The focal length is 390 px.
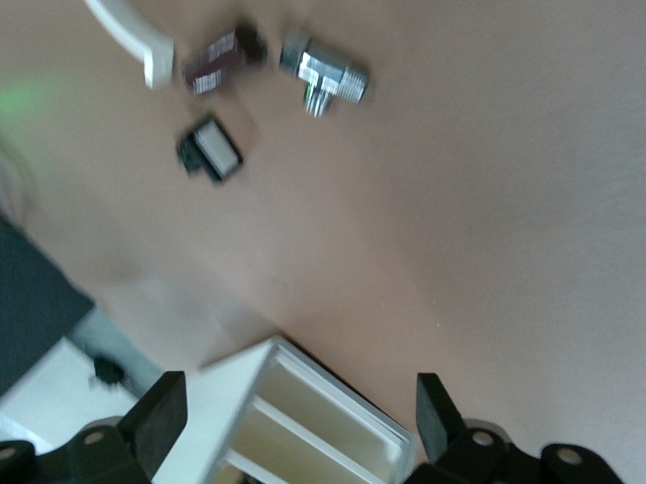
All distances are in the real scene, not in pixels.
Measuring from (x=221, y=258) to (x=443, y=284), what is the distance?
0.261 meters

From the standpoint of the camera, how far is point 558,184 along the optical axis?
25.4 cm

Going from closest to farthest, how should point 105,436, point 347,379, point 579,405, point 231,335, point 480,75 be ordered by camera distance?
point 105,436
point 480,75
point 579,405
point 347,379
point 231,335

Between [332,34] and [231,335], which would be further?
[231,335]

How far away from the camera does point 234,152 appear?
339mm

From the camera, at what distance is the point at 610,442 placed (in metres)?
0.418

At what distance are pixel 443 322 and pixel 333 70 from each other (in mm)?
263

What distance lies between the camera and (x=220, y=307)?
55.6cm

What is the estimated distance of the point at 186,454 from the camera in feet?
1.631

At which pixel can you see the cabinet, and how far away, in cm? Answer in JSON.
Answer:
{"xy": [304, 429], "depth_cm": 50.6}

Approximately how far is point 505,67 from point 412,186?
0.102 metres

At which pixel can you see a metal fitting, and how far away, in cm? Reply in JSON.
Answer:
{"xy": [325, 76], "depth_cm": 24.5}

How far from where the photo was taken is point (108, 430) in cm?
10.9

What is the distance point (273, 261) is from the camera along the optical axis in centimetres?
43.6

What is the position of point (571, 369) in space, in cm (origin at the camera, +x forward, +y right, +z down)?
(36.6, 23.2, 11.6)

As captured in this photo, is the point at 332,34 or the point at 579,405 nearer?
the point at 332,34

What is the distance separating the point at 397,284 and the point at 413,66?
205 mm

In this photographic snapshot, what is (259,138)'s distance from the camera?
0.325 metres

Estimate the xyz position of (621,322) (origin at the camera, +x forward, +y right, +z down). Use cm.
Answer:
(30.8, 23.4, 6.0)
